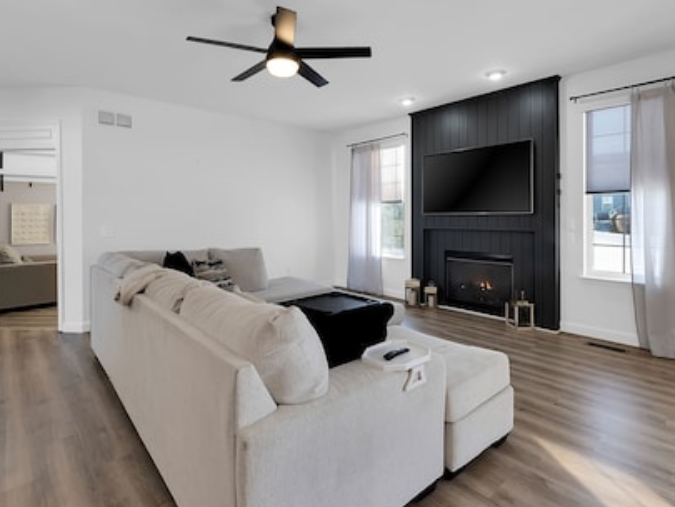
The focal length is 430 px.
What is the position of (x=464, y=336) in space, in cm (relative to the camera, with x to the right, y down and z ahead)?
(132, 86, 444)

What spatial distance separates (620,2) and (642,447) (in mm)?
2864

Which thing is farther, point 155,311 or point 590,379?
point 590,379

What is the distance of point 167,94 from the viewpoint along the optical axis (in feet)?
16.7

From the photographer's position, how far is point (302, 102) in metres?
5.44

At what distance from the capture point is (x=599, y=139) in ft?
14.1

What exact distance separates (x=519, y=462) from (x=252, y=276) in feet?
11.6

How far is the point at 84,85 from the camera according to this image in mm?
4790

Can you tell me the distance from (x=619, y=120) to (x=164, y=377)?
4562 mm

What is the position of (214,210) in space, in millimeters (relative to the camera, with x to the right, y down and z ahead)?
(-1697, -583, 5998)

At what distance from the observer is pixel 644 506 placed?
1.81 m

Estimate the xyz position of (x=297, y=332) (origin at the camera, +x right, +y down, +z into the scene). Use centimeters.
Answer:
(-13, 25, 138)

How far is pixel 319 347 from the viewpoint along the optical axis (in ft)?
4.78

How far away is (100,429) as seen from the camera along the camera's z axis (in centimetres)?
254

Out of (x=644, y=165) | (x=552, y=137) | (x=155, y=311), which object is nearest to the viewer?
(x=155, y=311)

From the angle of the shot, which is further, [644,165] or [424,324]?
[424,324]

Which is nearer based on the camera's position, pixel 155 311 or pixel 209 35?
pixel 155 311

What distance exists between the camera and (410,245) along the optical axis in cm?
622

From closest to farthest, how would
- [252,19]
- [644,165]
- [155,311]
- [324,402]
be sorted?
[324,402] < [155,311] < [252,19] < [644,165]

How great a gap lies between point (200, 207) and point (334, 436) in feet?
16.3

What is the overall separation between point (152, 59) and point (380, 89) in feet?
7.74

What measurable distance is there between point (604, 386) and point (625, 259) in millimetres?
1664

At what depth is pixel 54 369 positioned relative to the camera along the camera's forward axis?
3574 mm
